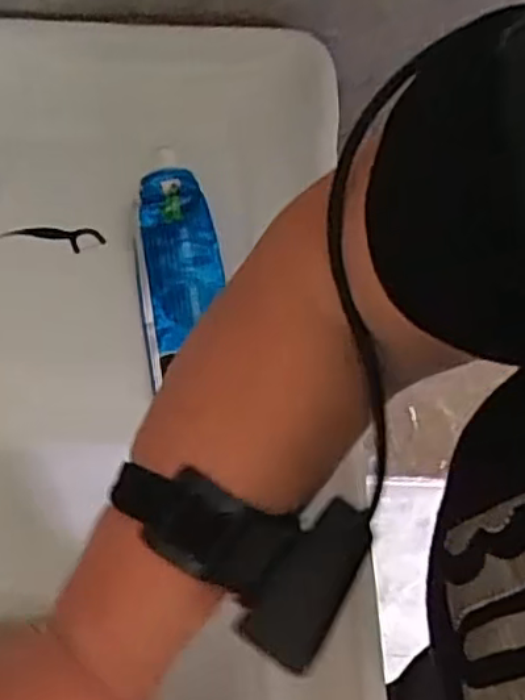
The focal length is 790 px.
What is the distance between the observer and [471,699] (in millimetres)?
254

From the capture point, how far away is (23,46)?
0.56 meters

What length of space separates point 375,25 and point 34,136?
0.26 meters

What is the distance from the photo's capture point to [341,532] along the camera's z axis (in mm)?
329

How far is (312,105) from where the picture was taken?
0.58 metres

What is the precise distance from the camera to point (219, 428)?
0.994 ft

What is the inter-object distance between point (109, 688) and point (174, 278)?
291 millimetres

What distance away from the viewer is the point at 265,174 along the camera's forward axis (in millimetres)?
571

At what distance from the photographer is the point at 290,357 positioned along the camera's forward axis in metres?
0.30

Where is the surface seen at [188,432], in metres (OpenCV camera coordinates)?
(-0.030, 0.034, 0.314)

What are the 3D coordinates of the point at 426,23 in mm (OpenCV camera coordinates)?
(110, -226, 630)

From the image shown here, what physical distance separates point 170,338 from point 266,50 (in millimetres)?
221

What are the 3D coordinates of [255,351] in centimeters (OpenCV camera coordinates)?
(-0.4, 0.2, 30.4)

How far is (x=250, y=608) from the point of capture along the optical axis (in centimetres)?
31.6

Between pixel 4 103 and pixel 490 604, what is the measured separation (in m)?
0.46

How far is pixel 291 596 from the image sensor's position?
32.2cm

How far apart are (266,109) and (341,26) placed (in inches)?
3.84
